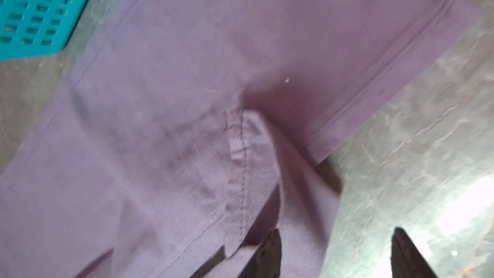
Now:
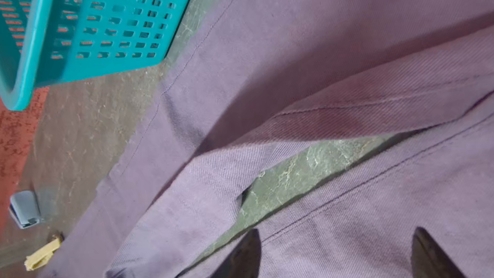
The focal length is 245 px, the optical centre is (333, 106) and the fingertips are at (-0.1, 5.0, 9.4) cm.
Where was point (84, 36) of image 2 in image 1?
out of view
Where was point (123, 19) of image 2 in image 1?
out of view
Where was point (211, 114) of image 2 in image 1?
[128, 105]
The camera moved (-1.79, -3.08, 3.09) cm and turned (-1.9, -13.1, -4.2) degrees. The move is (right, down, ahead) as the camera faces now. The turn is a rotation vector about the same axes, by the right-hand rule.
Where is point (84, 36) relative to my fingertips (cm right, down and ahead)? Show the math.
In image 1: out of view, so can't triangulate
Estimated depth ≈ 18.4 cm
Right of the camera ≈ -18.8 cm
Down from the camera ≈ -5.0 cm
From the fingertips = (right, down, depth) - fingertips = (-18.8, -5.0, 18.4) - (-0.1, 5.0, 9.4) = (-18.7, -10.0, 9.0) cm
Between the fingers? no
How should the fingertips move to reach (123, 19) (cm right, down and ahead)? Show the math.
In image 1: out of view, so can't triangulate
Estimated depth ≈ 20.0 cm
Right of the camera ≈ -17.2 cm
Down from the camera ≈ -6.7 cm
From the fingertips = (right, down, depth) - fingertips = (-17.2, -6.7, 20.0) - (-0.1, 5.0, 9.4) = (-17.1, -11.7, 10.6) cm
Between the fingers? no
